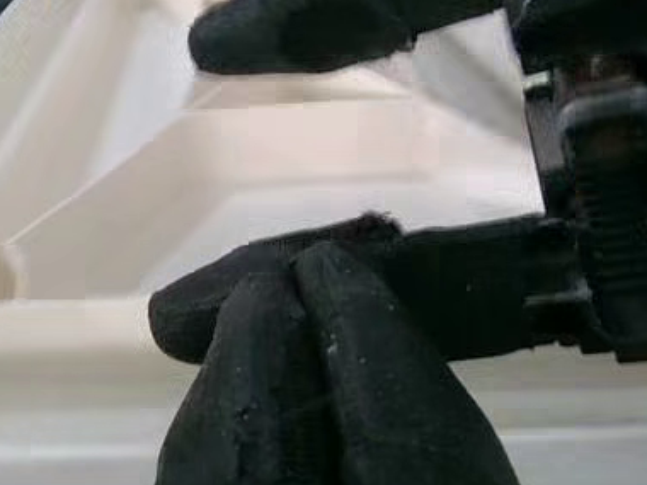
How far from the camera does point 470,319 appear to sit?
4.45 inches

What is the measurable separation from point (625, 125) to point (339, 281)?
1.97 inches

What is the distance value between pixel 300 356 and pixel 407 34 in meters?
0.106

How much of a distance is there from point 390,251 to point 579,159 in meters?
0.031

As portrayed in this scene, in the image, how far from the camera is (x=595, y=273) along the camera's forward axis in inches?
4.15

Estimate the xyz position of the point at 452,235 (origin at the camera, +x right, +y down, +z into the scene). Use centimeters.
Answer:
(2.0, -0.1, 11.4)

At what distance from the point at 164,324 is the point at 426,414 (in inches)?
2.80

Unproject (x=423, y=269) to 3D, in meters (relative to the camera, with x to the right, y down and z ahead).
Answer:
(0.016, 0.004, 0.113)

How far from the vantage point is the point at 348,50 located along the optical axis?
0.160 m

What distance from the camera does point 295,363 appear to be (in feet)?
0.230

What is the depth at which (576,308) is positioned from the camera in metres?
0.110

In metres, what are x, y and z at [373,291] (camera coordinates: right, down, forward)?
(0.006, 0.006, 0.080)

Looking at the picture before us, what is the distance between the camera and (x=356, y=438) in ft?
0.204

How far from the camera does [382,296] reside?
0.079 meters

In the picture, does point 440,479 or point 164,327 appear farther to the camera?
point 164,327

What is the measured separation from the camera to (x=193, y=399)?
69mm

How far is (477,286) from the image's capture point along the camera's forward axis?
112 millimetres

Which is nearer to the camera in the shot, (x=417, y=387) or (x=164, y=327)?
(x=417, y=387)
